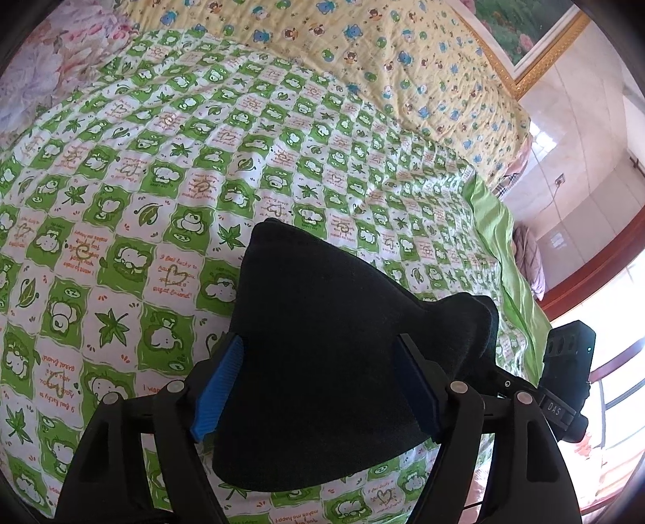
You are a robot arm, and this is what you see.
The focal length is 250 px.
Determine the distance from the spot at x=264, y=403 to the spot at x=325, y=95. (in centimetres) 47.5cm
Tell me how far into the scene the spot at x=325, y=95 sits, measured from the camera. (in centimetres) 37.7cm
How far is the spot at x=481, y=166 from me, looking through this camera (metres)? 0.639m
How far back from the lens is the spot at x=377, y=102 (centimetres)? 46.8cm
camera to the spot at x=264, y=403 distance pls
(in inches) 4.7in
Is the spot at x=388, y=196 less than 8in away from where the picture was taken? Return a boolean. false
